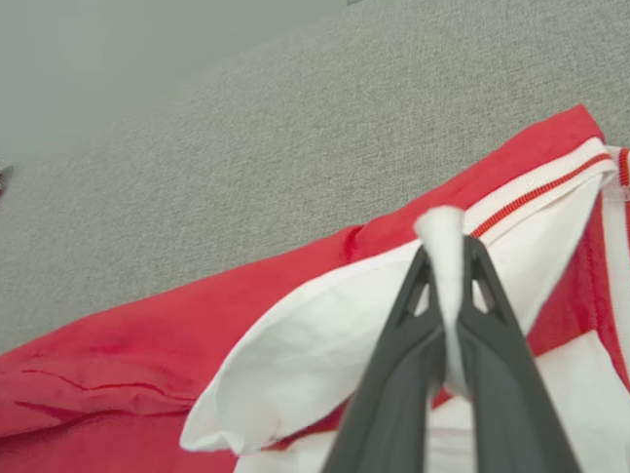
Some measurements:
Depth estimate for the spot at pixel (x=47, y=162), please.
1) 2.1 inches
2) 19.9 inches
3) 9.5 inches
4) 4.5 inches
2

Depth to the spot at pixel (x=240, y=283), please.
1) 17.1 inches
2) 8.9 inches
2

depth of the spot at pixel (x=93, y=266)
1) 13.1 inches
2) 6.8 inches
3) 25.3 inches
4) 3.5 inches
1

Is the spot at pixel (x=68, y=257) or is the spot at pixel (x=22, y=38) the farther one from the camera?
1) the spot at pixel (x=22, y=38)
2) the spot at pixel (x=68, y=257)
1

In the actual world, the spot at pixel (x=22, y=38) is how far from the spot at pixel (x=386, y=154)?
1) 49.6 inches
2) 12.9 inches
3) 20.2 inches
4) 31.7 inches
4

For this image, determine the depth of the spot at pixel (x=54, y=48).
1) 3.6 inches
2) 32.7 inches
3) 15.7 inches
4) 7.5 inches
2

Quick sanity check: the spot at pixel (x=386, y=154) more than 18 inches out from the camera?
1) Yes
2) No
2

